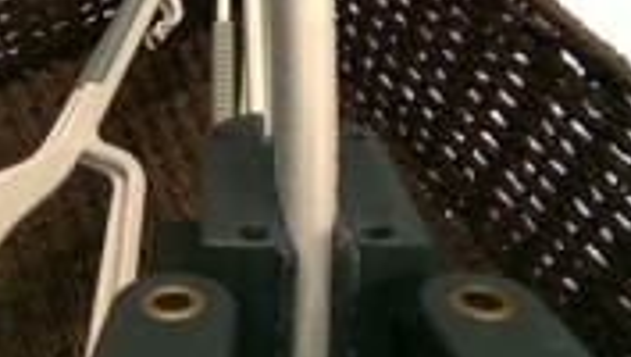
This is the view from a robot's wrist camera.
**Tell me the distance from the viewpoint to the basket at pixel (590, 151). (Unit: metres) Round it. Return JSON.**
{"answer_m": 0.25}

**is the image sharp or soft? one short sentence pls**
The image is soft and low-resolution, with blurry edges.

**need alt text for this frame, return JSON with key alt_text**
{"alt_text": "Dark gripper jaws around a pale bar, with hangers nearby in a woven basket"}

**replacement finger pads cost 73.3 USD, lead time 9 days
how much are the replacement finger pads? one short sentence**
The replacement finger pads cost 73.3 USD.

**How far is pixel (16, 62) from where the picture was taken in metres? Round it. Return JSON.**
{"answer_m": 0.34}

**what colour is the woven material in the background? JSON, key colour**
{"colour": "dark brown"}

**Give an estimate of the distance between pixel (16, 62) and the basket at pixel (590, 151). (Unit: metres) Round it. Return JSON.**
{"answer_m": 0.24}

